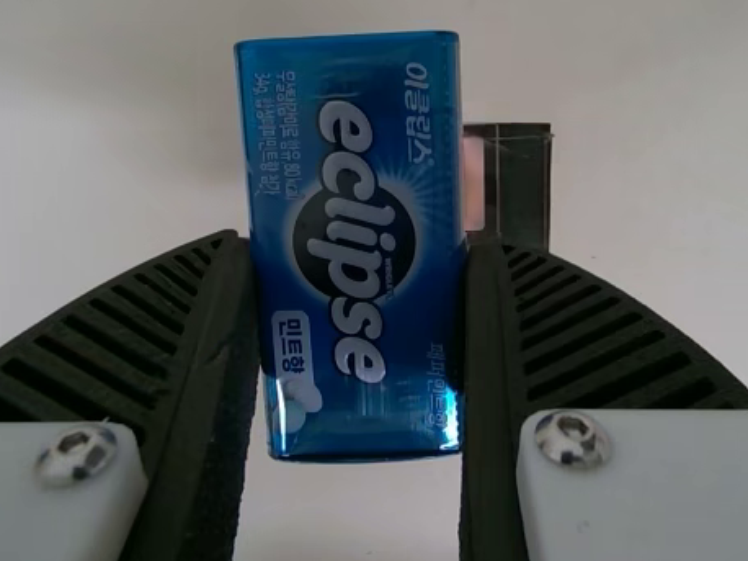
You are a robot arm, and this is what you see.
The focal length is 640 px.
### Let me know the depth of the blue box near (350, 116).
It's about 4.3 in away.

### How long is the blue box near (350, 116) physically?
3.0 in, roughly.

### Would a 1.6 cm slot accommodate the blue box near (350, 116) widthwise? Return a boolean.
false

